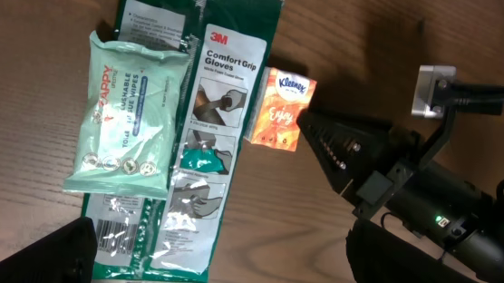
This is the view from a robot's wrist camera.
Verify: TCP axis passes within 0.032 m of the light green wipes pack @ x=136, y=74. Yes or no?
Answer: no
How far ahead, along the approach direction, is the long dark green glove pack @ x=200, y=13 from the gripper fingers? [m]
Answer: 0.199 m
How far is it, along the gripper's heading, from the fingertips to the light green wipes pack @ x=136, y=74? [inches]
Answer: 5.9 in
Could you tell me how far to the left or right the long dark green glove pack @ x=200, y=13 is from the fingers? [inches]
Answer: left 0.7 in
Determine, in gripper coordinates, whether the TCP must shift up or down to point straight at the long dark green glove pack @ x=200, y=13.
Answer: up
